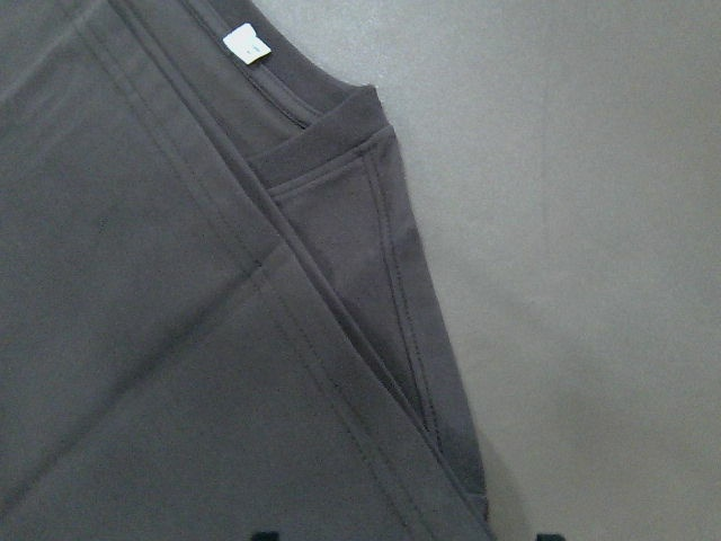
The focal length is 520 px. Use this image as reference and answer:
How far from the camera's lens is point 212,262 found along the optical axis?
0.681ft

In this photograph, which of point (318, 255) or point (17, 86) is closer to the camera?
point (318, 255)

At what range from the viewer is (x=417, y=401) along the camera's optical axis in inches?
7.20

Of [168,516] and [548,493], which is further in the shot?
[168,516]

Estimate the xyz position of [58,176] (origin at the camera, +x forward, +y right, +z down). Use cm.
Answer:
(23.0, -13.4, -4.1)

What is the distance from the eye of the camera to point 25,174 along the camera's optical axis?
23.4cm

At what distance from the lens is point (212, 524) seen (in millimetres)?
191

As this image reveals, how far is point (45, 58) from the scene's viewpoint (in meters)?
0.24

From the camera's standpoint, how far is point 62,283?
0.22 meters

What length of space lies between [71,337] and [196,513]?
8.8cm

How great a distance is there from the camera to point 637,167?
18.3 cm

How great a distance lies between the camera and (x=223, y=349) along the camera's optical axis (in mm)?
201

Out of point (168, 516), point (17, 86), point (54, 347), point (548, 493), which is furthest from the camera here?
point (17, 86)

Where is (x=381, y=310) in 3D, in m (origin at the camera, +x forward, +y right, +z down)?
(0.191, 0.007, 0.015)

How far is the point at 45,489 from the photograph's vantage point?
206 mm

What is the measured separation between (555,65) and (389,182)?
2.97 inches

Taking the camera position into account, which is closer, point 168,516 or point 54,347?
point 168,516

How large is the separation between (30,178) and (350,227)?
0.492 ft

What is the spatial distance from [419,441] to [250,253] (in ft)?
0.31

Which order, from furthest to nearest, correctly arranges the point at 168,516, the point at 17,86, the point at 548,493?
the point at 17,86
the point at 168,516
the point at 548,493

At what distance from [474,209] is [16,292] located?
19.6cm

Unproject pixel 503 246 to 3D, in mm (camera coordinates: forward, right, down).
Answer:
(188, 51, -8)

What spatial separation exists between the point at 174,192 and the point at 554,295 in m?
0.15
